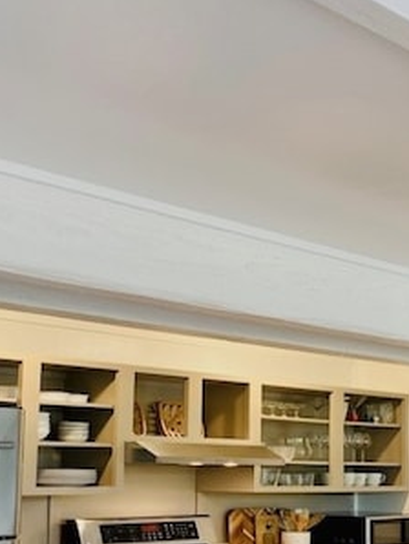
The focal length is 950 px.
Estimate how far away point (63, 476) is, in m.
4.71
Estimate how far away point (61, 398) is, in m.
4.70
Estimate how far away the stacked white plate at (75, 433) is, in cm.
478.5
